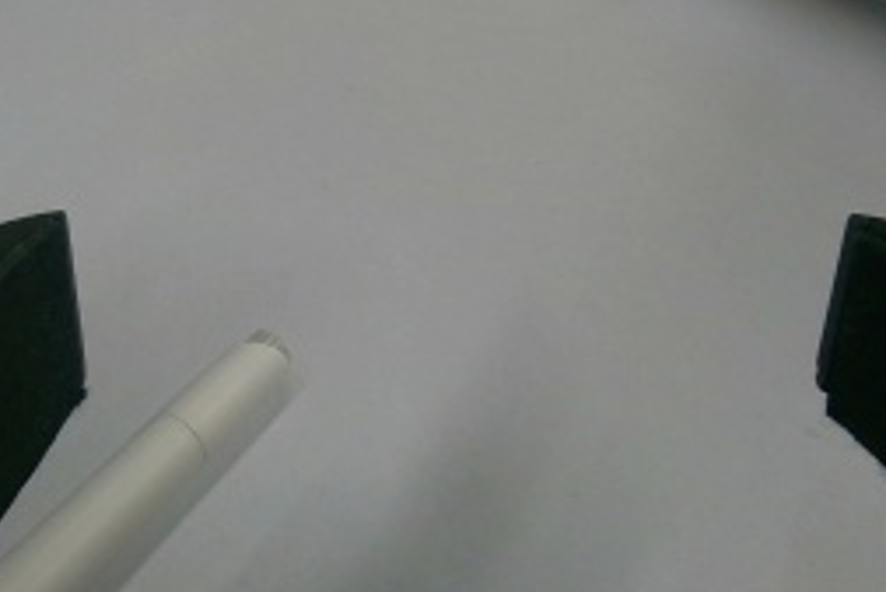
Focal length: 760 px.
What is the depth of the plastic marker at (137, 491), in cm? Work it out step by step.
Physical size ≈ 1.6 cm
Edges: (110, 462), (169, 527)
Size in the image = √((169 - 110)² + (527 - 462)²) = 88 px
Depth = focal length × physical size / size in the image = 760 × 1.6 / 88 = 13.8 cm
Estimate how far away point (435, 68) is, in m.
0.273
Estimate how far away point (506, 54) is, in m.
0.291
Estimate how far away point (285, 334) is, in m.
0.175
